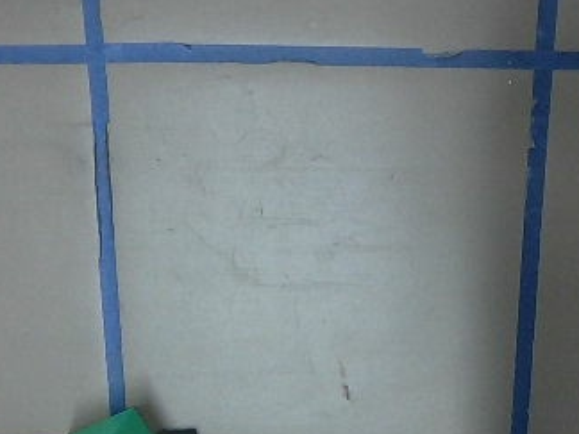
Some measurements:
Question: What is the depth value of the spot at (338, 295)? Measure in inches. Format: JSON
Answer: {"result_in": 18.8}

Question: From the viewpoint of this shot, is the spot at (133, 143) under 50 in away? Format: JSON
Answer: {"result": true}

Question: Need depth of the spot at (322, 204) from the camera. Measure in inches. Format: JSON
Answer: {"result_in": 18.3}

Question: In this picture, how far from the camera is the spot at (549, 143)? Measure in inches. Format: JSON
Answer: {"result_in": 17.2}

